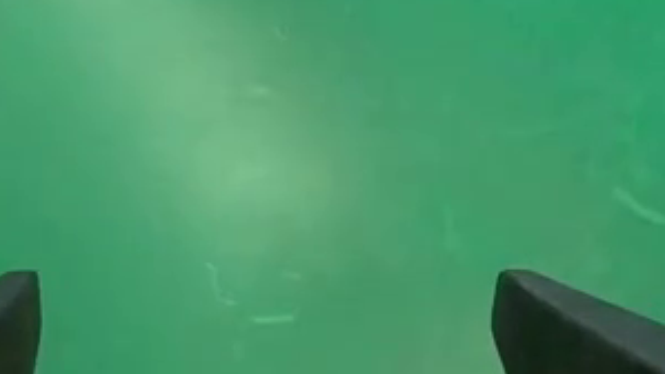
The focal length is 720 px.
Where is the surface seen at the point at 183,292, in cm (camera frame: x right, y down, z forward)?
(-6.8, 4.8, 32.1)

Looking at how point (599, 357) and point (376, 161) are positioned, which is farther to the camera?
point (376, 161)

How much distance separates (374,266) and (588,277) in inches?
3.31

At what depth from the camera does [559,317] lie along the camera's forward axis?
96 millimetres

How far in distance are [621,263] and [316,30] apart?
15.6 centimetres

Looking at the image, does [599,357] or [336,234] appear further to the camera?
[336,234]

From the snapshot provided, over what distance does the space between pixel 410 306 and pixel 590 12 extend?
0.458 ft

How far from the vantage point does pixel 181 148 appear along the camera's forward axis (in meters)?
0.321

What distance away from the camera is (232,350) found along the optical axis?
1.048ft

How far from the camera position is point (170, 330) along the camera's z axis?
0.321 metres

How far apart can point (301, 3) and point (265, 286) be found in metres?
0.125

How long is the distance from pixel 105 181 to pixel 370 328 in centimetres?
13.6

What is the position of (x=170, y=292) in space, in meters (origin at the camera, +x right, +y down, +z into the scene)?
(-0.074, 0.048, 0.321)

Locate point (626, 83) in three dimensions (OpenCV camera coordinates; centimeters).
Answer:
(11.5, -4.1, 30.8)

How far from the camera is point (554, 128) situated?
0.310 m

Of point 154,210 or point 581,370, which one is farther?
point 154,210

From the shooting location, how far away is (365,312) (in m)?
0.315

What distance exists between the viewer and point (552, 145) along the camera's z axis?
0.310m

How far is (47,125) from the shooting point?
325 millimetres

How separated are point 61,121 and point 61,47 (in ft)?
0.114

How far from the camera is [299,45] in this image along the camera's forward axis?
0.318 m
